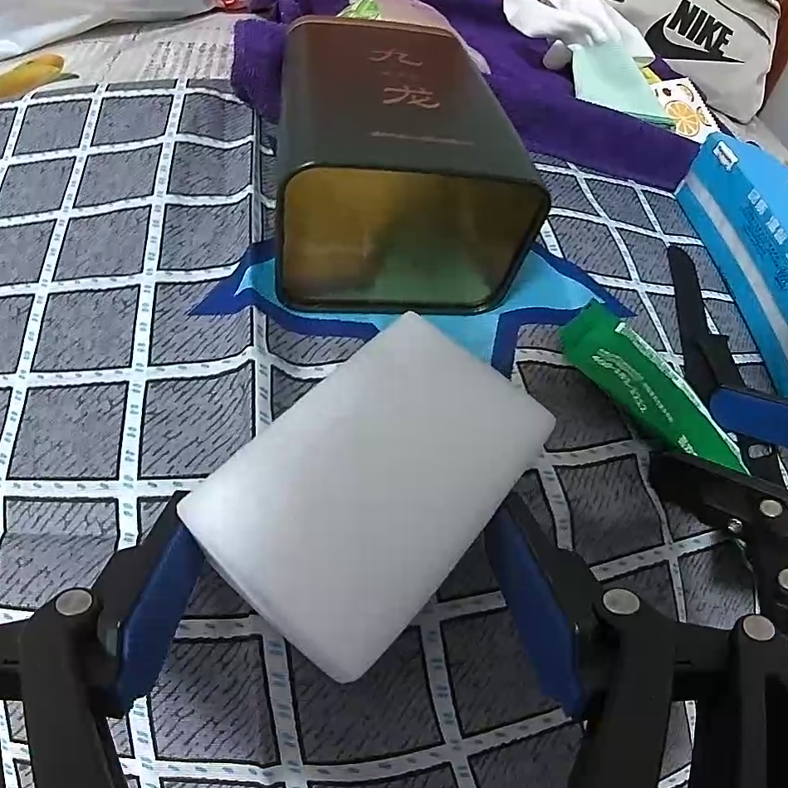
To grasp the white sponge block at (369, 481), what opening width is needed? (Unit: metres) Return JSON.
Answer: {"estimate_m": 0.049}
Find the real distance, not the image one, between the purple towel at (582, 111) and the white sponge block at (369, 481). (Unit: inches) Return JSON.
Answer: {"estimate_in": 9.1}
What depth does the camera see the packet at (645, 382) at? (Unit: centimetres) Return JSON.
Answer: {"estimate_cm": 15.0}
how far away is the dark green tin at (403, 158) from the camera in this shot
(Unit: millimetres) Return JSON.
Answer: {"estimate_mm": 129}
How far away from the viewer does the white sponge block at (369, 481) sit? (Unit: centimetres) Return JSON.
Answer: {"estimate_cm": 10.4}
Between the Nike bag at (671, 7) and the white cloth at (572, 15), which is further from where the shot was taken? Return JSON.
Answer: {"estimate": "Nike bag"}
